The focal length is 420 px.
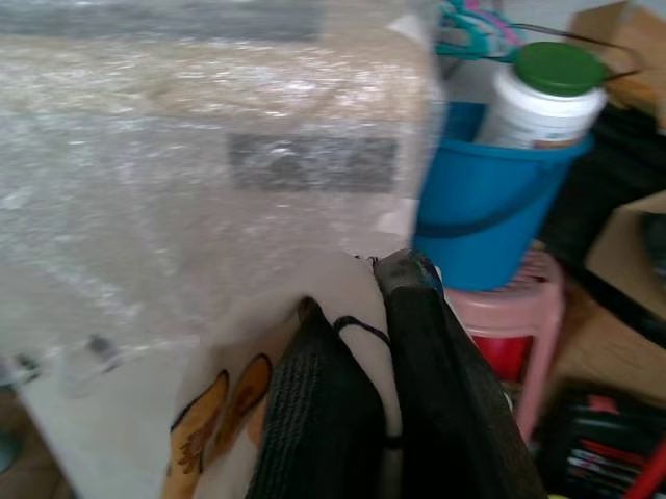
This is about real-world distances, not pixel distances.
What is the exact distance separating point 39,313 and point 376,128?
0.361 m

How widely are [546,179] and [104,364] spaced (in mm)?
563

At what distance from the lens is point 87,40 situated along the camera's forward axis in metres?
0.319

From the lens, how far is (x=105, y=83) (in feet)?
1.043

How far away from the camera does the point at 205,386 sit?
9.5 centimetres

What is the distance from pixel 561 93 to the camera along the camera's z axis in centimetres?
51.5

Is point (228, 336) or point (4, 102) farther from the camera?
point (4, 102)

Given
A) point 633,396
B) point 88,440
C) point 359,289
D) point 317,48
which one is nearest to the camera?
point 359,289

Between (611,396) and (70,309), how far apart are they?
2.989 feet

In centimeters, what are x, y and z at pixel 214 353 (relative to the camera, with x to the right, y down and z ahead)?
(-2.6, 2.5, 9.4)

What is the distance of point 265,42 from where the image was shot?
0.314 meters

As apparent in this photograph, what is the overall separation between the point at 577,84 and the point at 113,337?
59.0 centimetres

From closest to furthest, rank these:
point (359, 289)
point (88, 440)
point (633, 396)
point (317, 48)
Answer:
point (359, 289) → point (317, 48) → point (88, 440) → point (633, 396)

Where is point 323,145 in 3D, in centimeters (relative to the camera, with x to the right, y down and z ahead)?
(-0.8, -7.9, 33.5)

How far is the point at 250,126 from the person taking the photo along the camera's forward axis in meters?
0.327

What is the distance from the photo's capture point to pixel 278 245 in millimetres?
372

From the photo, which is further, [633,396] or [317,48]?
[633,396]

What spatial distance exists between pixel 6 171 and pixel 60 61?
0.107 m

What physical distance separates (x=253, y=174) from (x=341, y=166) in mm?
73

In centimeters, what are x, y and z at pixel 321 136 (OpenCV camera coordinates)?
(-0.9, -8.5, 33.2)

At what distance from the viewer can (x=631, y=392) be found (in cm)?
80.6

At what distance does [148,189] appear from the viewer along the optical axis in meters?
0.347

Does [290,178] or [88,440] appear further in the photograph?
[88,440]
